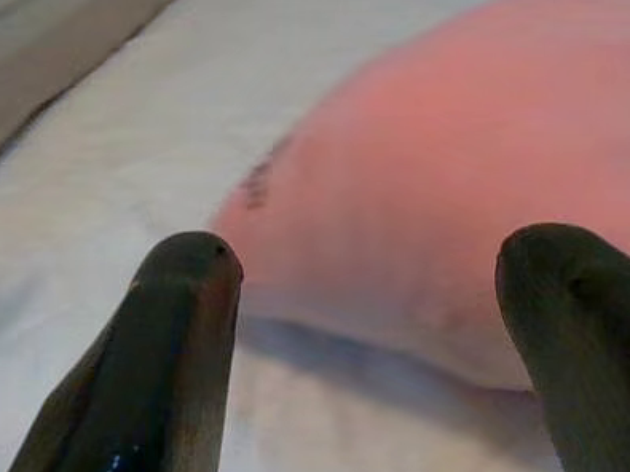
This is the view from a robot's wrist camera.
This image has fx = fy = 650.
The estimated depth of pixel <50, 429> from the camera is six centimetres.
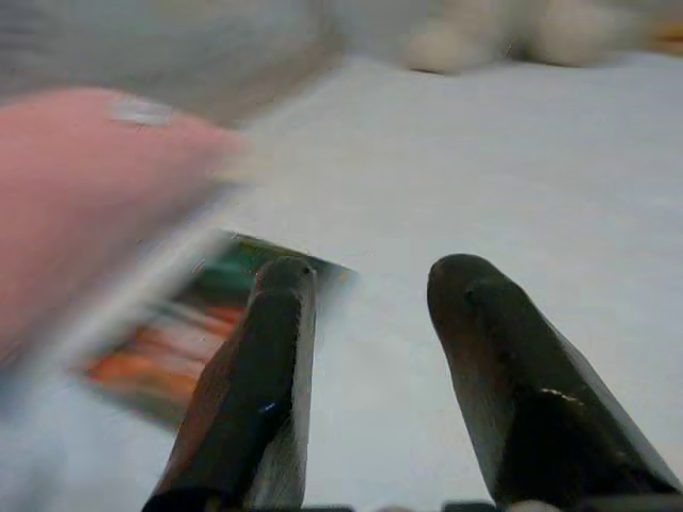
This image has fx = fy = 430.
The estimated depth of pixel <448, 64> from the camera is ninety-eight centimetres.
